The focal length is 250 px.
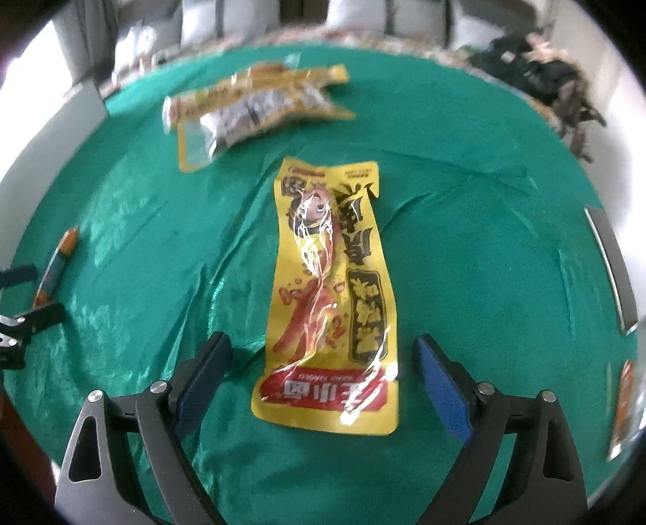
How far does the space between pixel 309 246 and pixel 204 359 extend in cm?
7.7

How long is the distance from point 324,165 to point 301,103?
6.8cm

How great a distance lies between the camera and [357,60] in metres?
0.30

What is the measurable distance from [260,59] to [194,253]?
1.301ft

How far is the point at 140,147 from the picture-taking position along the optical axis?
204 millimetres

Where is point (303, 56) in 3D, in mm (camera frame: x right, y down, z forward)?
(-28, -357, 310)

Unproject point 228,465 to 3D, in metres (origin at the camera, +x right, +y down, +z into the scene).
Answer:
(-0.045, 0.097, 0.088)

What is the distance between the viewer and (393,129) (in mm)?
193

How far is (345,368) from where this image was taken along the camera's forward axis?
9.9 centimetres

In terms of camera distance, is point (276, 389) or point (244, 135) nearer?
point (276, 389)

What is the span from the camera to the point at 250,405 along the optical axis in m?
0.10

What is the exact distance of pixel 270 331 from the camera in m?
0.12

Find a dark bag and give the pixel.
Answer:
[541, 76]

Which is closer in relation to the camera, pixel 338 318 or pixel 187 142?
pixel 338 318

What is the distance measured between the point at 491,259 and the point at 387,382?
0.11 metres

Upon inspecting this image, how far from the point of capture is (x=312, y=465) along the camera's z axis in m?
0.09

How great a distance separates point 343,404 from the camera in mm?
94

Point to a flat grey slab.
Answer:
(613, 263)

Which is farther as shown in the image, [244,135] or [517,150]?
[517,150]

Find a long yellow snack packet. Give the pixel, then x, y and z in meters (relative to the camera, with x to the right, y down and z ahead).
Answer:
(331, 299), at (0.006, 0.014, 0.111)
